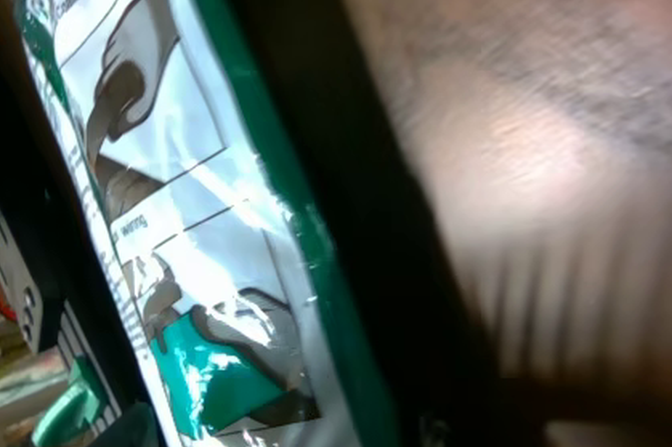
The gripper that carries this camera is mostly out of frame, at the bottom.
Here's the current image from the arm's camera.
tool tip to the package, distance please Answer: About 0.9 centimeters.
